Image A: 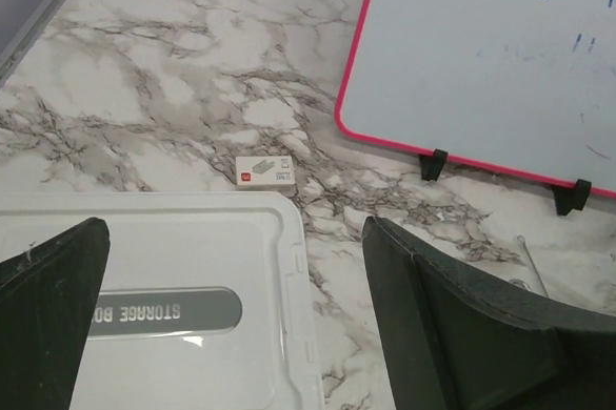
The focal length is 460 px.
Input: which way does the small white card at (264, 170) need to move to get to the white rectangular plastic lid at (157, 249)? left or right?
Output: left
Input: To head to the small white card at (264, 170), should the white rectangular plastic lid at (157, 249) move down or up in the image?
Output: up
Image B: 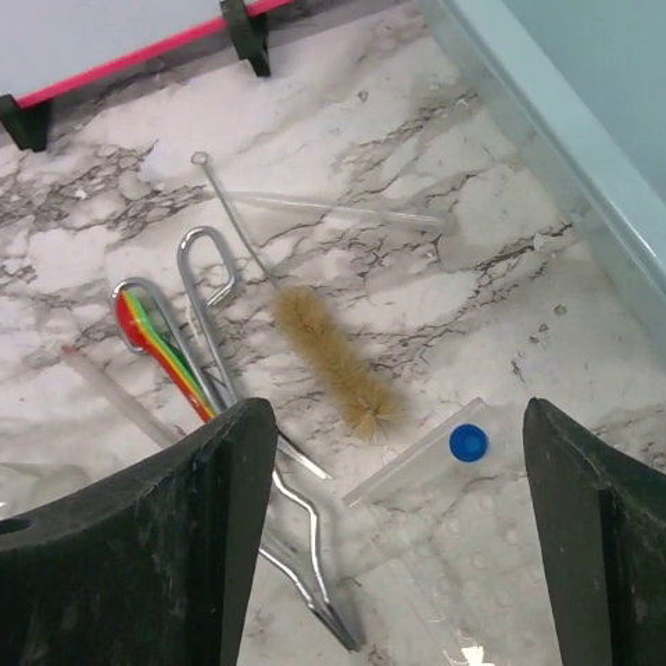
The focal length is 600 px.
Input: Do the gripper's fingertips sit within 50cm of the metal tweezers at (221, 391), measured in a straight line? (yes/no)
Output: yes
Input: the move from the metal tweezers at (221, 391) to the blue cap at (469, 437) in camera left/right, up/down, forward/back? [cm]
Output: 12.2 to the right; 0.4 down; 11.8 back
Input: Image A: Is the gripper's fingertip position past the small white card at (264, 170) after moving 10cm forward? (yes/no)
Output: no
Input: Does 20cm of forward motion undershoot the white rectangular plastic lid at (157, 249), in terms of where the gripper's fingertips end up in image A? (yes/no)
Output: no
